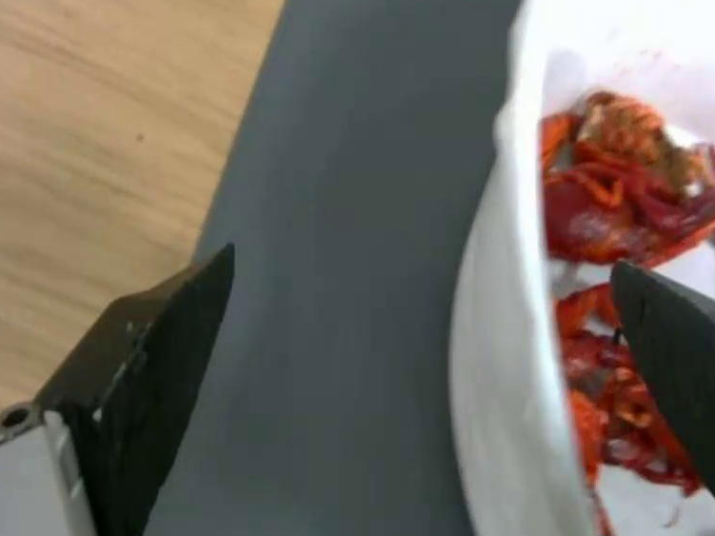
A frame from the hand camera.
<question>In this picture, how far from the camera is pixel x=203, y=237? Roughly is fine. Tell me briefly.</question>
<answer>7 in from the camera.</answer>
<question>What is the distance between the camera and the shells at x=624, y=201? Roughly is fine. Tell me briefly.</question>
<answer>I'd say 6 in.</answer>
<question>need distance pixel x=650, y=361 to the shells at x=624, y=201
Roughly is fine. Tell me briefly.</question>
<answer>Straight line: 3 in.</answer>
<question>From this vantage point, how far off is pixel x=347, y=30? Roughly is fine. Tell me briefly.</question>
<answer>About 8 in from the camera.</answer>
<question>What's the straight distance from pixel x=118, y=437 over to pixel x=203, y=237? Roughly is fine. Tell me briefly.</question>
<answer>Roughly 4 in.</answer>
<question>Is pixel x=404, y=428 or is pixel x=118, y=437 the farther one from the camera? Tell me briefly.</question>
<answer>I think pixel x=404, y=428.</answer>
<question>Depth-wise, pixel x=69, y=530 or pixel x=599, y=489: which comes first? Tell me briefly.</question>
<answer>Pixel x=69, y=530, it seems.</answer>
<question>What's the depth of pixel x=650, y=361 in this frame? Roughly is fine. Tell me briefly.</question>
<answer>Estimated at 4 in.</answer>
